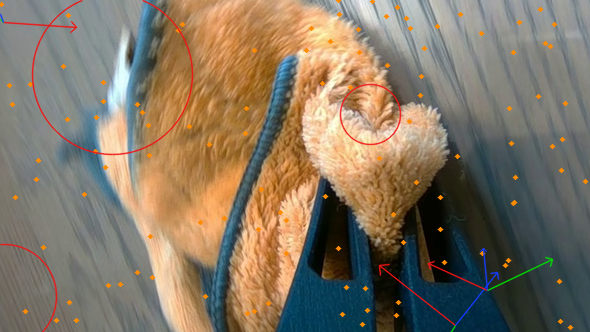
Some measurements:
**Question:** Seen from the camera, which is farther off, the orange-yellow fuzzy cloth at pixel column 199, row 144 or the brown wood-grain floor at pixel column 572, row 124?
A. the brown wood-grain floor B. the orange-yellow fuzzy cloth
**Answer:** B. the orange-yellow fuzzy cloth

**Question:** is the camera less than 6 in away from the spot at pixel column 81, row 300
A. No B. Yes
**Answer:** A. No

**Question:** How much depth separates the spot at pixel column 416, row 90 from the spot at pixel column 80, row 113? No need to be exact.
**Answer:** 3 in

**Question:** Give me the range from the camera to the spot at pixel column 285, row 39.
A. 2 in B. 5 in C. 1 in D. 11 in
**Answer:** B. 5 in

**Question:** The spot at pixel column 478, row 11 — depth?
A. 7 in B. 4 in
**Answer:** B. 4 in

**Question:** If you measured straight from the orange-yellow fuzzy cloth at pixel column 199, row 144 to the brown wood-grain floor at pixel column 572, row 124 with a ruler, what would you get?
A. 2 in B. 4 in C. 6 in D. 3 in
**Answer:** B. 4 in

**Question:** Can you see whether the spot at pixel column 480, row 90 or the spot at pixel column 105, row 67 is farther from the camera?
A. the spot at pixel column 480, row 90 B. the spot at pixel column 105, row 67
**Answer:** B. the spot at pixel column 105, row 67

